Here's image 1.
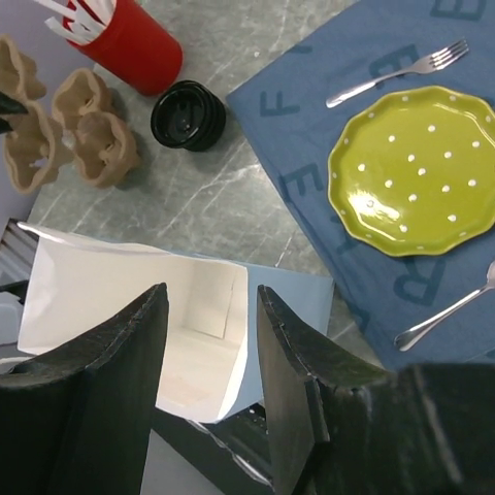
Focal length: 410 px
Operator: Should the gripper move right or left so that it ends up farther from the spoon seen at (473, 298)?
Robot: Left.
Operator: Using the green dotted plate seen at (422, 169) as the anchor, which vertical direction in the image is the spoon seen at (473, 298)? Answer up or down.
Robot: Down.
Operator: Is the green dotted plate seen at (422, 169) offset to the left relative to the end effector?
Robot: No.
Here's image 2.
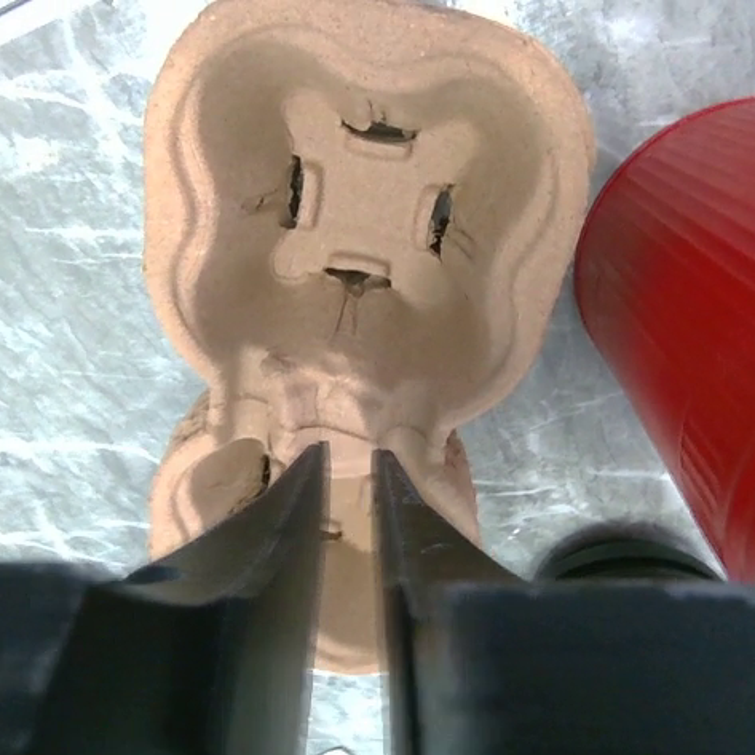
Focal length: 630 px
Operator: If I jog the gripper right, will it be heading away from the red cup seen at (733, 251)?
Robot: No.
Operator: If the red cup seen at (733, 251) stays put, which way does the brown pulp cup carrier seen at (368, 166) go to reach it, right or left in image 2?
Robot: Right.
